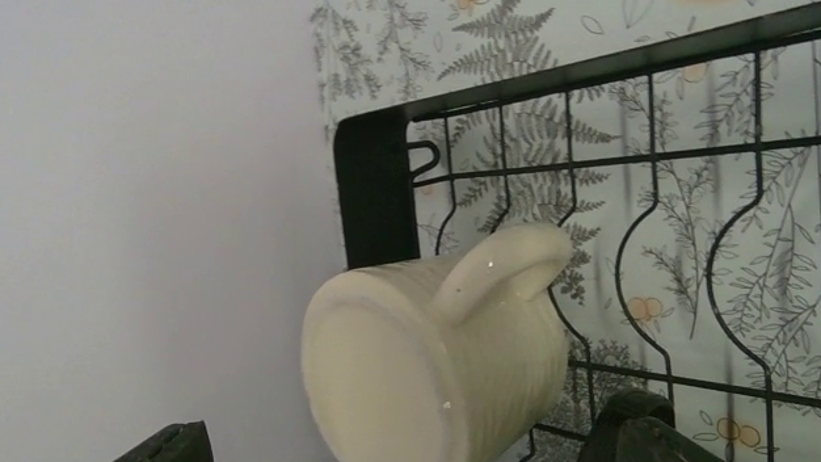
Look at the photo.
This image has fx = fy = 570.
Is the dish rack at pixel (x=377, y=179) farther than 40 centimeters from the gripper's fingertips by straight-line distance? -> Nope.
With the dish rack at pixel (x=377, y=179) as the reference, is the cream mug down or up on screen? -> down
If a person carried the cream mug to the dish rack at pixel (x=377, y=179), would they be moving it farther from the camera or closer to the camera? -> farther
